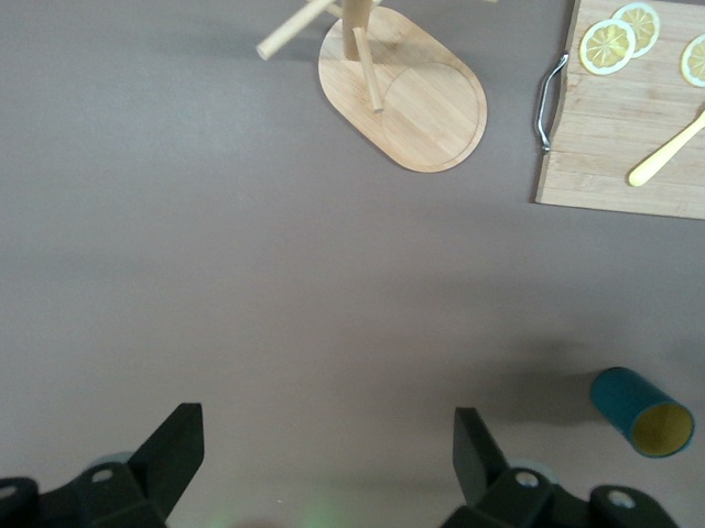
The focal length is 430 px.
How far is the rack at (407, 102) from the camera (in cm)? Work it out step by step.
True span ≈ 13.2 cm
Edge pixels: (348, 120), (420, 28)
Span in pixels = √((420 − 348)² + (120 − 28)²) = 117 px
Distance from the camera = focal length × true span ÷ span in pixels = 430 × 13.2 ÷ 117 = 48.5 cm
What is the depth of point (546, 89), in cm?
51.6
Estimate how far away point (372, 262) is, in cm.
56.7
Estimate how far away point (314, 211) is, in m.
0.548
